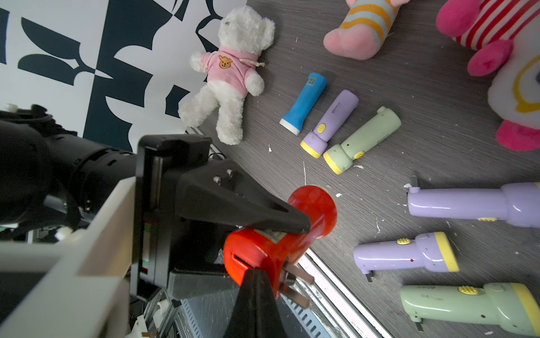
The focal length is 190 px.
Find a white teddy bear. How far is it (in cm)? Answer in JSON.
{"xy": [246, 32], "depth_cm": 43.2}
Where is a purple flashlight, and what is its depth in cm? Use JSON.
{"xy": [314, 143], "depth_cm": 35.2}
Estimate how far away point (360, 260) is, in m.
0.302
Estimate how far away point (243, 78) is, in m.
0.469
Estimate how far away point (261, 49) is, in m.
0.469
